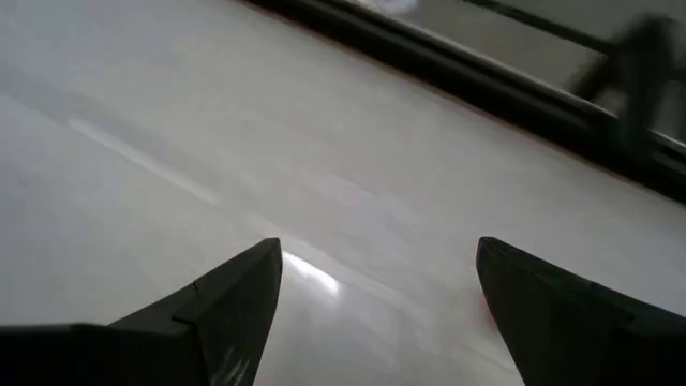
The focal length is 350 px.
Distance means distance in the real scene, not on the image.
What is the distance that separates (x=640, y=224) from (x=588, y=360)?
0.182 m

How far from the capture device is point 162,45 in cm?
25.1

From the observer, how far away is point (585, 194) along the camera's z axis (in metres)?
0.205

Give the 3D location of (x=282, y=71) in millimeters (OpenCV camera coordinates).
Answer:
(-45, -87, 242)

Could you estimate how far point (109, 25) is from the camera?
0.851 feet

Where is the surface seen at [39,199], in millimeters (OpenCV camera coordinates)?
(-177, 2, 198)

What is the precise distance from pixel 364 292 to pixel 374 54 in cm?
16.7

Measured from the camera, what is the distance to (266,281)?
9.1 cm

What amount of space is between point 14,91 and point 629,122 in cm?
39.1

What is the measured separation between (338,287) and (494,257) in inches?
3.96

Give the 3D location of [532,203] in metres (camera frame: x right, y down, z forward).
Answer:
(0.107, 0.004, 0.202)

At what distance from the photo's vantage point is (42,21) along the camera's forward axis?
260 millimetres

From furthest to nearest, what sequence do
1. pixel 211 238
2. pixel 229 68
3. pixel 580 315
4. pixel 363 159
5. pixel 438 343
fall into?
pixel 229 68 → pixel 363 159 → pixel 211 238 → pixel 438 343 → pixel 580 315

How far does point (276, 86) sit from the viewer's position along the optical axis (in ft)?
0.774

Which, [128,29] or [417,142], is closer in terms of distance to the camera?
[417,142]

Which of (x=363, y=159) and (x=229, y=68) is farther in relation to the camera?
(x=229, y=68)

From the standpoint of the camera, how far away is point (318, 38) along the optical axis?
0.256 m

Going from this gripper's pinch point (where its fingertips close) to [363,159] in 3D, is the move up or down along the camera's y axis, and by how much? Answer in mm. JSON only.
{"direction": "up", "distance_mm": 41}

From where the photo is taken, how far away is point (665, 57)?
19.6 centimetres

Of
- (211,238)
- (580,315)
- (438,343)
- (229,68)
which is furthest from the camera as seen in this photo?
(229,68)

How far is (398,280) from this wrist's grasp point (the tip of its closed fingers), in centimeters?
7.8

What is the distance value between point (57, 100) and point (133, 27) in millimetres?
77

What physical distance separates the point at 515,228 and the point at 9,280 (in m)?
0.270

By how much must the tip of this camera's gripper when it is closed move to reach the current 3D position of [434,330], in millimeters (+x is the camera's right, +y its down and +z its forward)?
(32, 48, 62)

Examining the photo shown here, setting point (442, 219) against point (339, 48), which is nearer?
point (442, 219)

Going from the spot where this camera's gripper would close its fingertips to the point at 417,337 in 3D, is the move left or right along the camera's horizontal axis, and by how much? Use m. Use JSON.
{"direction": "right", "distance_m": 0.024}

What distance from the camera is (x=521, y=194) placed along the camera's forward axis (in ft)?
0.669
